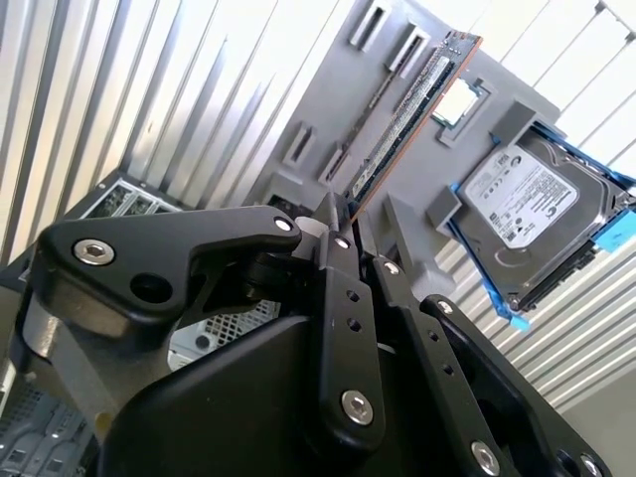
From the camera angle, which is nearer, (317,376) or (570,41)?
(317,376)

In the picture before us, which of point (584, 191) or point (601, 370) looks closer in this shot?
point (584, 191)

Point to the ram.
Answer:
(411, 109)

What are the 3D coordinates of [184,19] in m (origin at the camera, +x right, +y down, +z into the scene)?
(-0.105, -0.174, 0.310)

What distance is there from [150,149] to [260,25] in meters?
0.150

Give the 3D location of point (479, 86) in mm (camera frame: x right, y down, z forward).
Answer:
(136, -126, 326)

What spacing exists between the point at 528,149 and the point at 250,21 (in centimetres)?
24.6

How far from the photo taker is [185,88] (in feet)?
1.108

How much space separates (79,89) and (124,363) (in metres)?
0.355

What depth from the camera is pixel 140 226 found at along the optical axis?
8.0cm

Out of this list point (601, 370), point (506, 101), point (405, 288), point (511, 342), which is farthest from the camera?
point (601, 370)

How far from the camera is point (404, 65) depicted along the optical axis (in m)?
0.300

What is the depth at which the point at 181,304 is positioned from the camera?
6.8 cm

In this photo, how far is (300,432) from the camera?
6.3cm

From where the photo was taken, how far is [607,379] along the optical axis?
0.553m

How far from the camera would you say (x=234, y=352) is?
0.236 ft

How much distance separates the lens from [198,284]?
9.3cm
